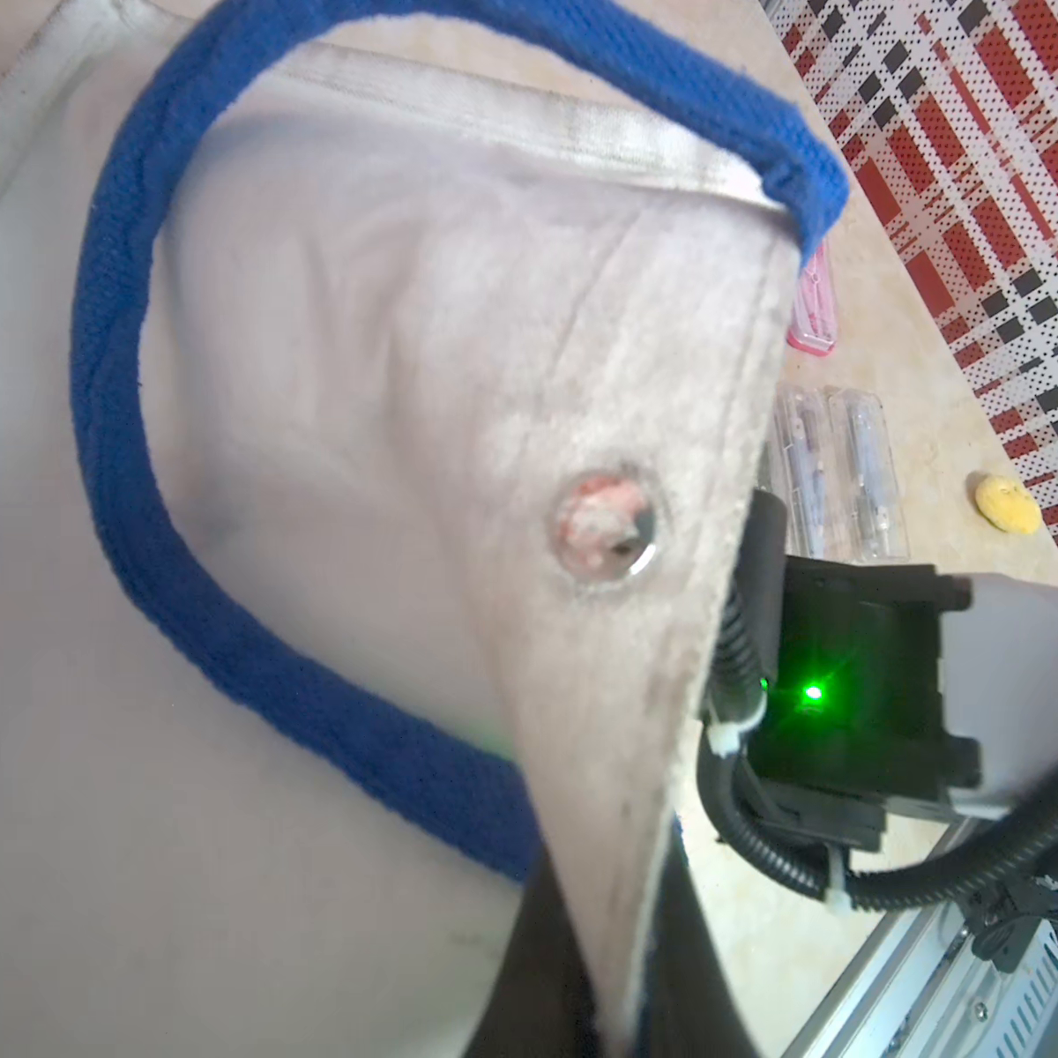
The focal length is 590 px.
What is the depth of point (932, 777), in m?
0.154
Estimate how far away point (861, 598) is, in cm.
17.4
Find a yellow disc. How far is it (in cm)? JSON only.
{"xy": [1010, 509], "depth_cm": 54.4}
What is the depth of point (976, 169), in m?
0.601
